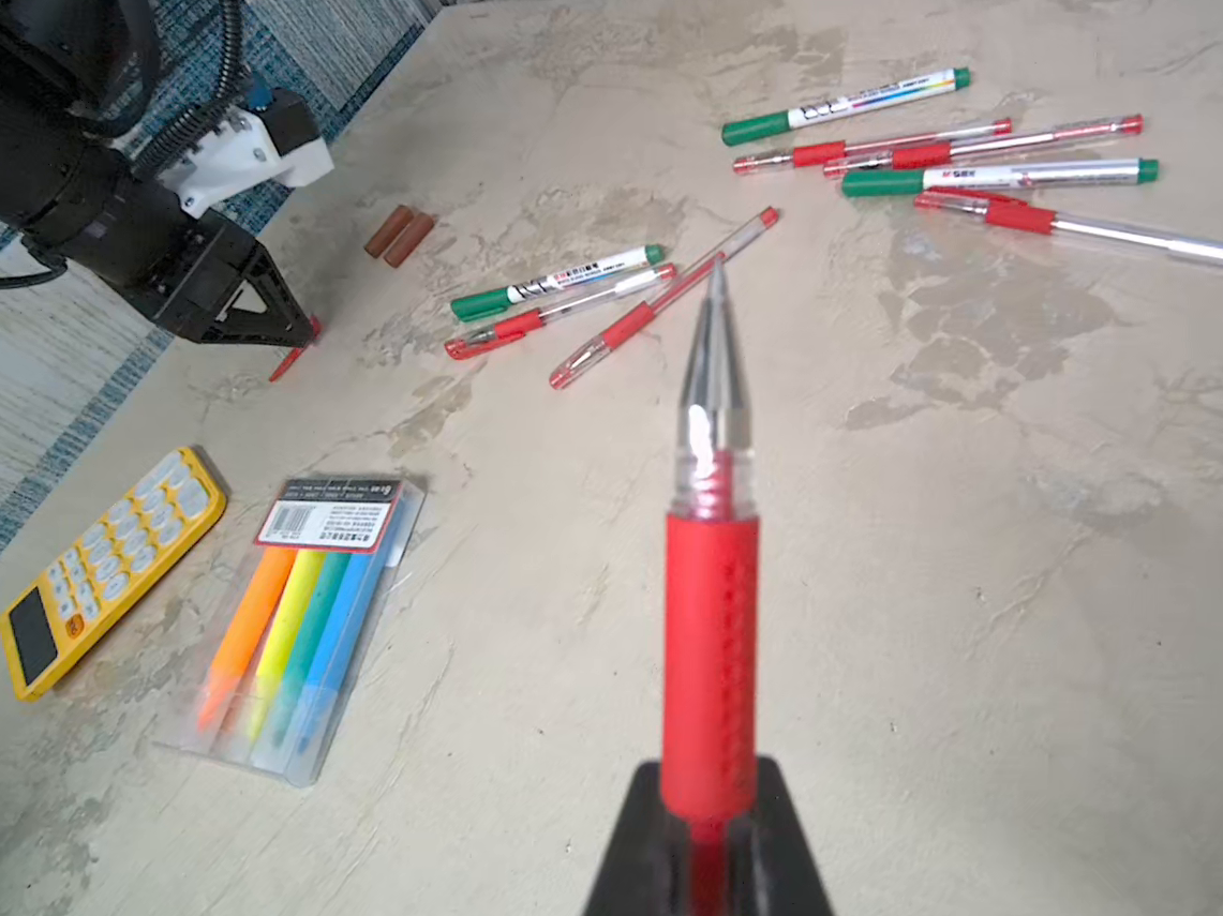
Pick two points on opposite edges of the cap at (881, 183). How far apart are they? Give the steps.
Actual size ≈ 4.1 cm
Edge pixels: (841, 183), (923, 183)
Apparent size = 923 − 841 = 82 px
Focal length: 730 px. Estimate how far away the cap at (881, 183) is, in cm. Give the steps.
Distance from the camera = focal length × actual size ÷ apparent size = 730 × 4.1 ÷ 82 = 36.5 cm
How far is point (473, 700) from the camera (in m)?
0.317
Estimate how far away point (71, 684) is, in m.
0.421
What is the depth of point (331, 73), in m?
0.723
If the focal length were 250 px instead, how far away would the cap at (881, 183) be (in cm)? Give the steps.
Distance from the camera = focal length × actual size ÷ apparent size = 250 × 4.1 ÷ 82 = 12.5 cm
